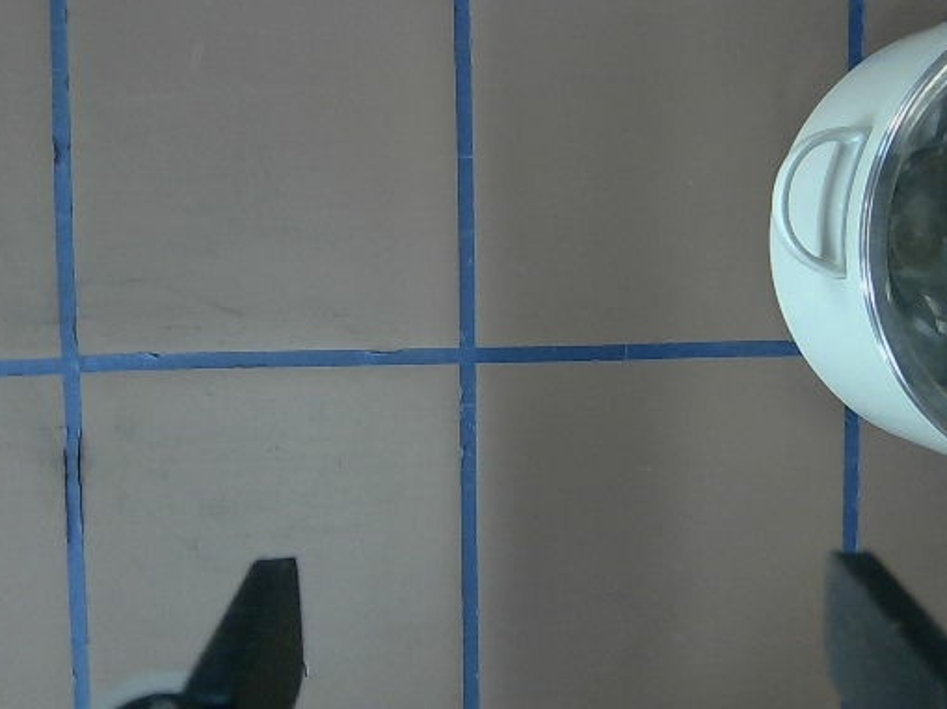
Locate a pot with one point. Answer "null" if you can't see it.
(x=838, y=321)
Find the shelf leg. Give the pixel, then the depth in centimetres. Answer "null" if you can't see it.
null
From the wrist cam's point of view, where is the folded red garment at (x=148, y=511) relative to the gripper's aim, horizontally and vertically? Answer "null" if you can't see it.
null
